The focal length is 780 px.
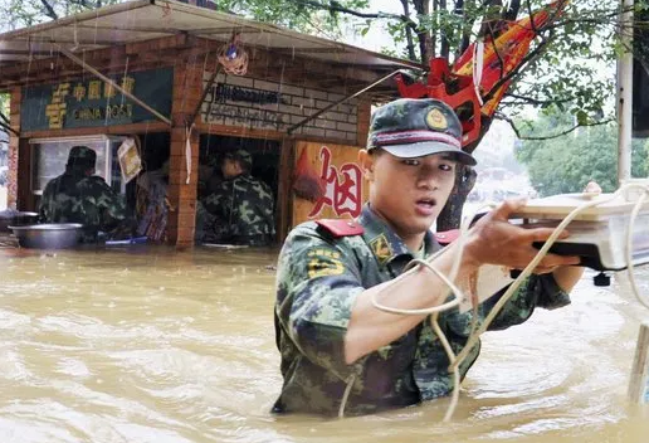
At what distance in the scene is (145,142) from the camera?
13296mm

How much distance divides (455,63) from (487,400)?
6.36 meters

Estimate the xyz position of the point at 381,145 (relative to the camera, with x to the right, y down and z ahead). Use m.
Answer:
(0.18, -0.24, 2.43)

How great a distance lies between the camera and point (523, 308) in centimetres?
277

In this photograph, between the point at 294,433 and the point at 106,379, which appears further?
the point at 106,379

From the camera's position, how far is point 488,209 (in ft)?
7.38

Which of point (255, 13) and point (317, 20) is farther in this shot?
point (317, 20)

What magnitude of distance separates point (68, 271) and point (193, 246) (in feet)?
10.3

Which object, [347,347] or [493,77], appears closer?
[347,347]

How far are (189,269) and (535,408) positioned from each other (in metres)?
5.82

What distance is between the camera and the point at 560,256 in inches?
78.9

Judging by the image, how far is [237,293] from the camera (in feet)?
22.9

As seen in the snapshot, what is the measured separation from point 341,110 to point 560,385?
969 cm

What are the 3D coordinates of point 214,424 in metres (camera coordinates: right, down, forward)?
(-0.41, 0.76, 2.90)

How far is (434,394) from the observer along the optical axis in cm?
274

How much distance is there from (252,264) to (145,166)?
15.3ft

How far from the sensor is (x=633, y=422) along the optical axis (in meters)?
2.73

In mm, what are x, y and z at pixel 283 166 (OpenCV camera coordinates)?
(-635, -850, 12108)

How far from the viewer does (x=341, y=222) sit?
99.7 inches

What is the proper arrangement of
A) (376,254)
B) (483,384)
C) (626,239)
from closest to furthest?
(626,239)
(376,254)
(483,384)

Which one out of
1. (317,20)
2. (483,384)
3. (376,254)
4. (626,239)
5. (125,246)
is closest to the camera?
(626,239)

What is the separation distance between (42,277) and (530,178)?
3553 centimetres

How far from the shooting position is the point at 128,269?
8.30 meters
